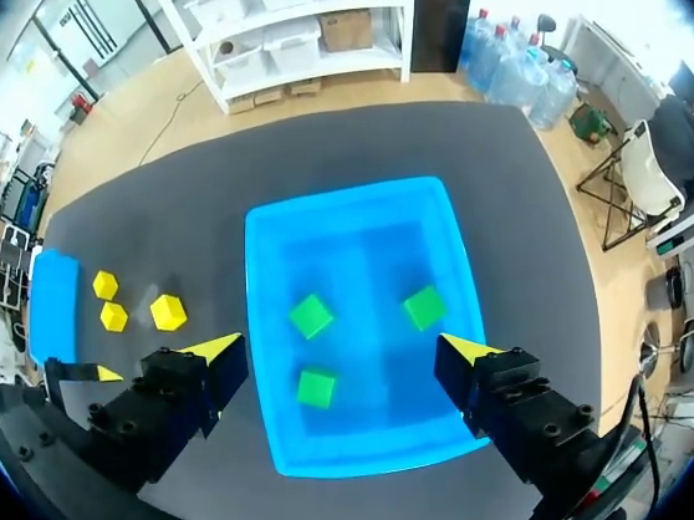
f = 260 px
quick q: the spot at pixel x=428, y=41 farther from cam than the spot at pixel x=347, y=467? Write 1 for yes and 0 for no.
1
Assess if the spot at pixel x=238, y=260 is at a larger distance from the camera than the spot at pixel x=348, y=353. Write 1 for yes and 0 for no.
1
Distance of the spot at pixel x=238, y=260 relative to the spot at pixel x=348, y=353? Round it.
16 centimetres.
the depth at the spot at pixel x=256, y=163? Round it.
31 centimetres.
how far away is the spot at pixel x=214, y=239 from the camera in this shot
Round it.
29 centimetres.
From the camera, how far is the spot at pixel x=213, y=167? Round it.
32 centimetres.
